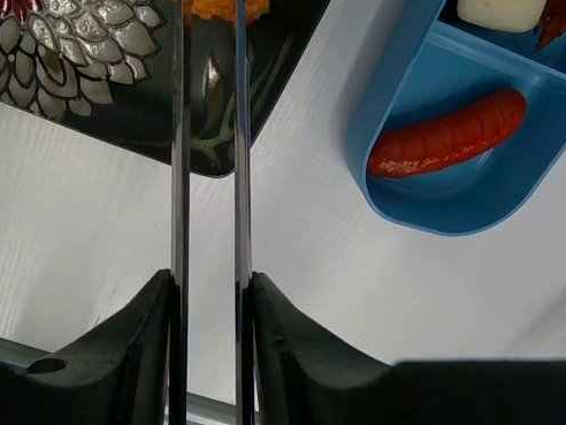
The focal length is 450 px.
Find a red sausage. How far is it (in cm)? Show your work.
Pixel: (427, 146)
Opposite edges: (439, 117), (456, 163)
Apparent size = sqrt((456 - 439)^2 + (163 - 117)^2) = 49 px
True size: about 2.6 cm
Distance from the camera = focal length * true size / apparent size = 450 * 2.6 / 49 = 23.9 cm
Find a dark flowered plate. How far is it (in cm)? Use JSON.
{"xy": [53, 30], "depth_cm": 22.0}
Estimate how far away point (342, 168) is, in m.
0.277
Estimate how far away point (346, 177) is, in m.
0.280
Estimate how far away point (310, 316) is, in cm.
33.7
